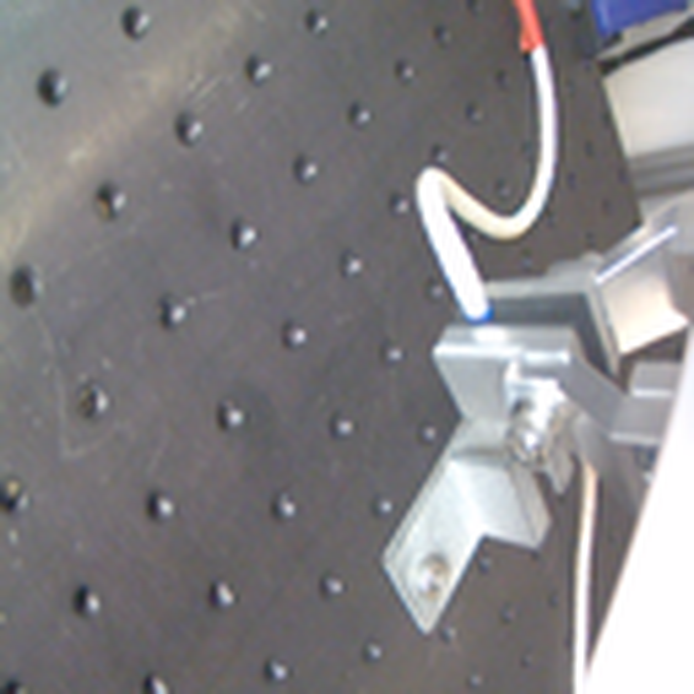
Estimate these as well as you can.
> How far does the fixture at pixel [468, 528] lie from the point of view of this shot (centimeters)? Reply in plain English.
Depth: 18.9 centimetres.
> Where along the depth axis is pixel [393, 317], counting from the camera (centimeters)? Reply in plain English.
That's 17.4 centimetres.
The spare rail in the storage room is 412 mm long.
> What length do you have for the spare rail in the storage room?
412 mm
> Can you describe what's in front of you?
A dark surface covered in rows of small raised bumps or studs fills most of the view. On the right is a metal assembly with an angled bracket and a bolt, and a curved white cable runs into it from above. A bright white shape, too close to make out, covers the lower right corner.
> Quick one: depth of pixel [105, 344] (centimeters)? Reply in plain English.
I'd say 12.3 centimetres.
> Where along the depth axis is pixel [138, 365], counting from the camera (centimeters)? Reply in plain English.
Maybe 12.8 centimetres.
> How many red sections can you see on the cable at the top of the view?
Just one.
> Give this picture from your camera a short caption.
A metal bracket assembly with a curved cable beside a dark, studded surface.
